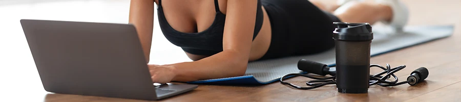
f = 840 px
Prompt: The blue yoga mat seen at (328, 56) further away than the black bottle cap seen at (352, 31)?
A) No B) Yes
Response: B

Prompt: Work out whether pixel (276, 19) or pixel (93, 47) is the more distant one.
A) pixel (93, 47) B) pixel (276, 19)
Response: B

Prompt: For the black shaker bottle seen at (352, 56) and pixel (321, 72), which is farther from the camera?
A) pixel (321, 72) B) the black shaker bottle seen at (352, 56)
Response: A

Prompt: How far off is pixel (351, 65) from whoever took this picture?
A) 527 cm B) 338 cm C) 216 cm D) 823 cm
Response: C

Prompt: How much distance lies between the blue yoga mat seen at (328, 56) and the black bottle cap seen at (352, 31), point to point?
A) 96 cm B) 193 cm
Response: A

